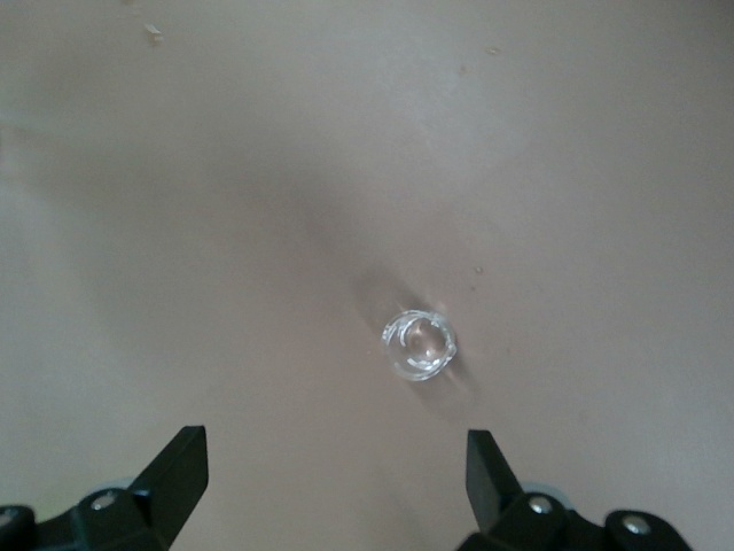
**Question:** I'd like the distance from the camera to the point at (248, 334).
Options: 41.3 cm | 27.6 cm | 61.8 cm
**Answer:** 41.3 cm

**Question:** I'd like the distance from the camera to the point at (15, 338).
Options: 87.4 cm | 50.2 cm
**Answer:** 50.2 cm

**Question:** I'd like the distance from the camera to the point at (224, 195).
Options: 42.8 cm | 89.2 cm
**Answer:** 42.8 cm

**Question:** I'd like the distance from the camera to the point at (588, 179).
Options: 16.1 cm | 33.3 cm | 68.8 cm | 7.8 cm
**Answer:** 33.3 cm

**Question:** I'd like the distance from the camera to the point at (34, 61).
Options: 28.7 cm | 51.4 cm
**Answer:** 51.4 cm

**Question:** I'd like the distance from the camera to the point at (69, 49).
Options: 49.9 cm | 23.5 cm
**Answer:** 49.9 cm

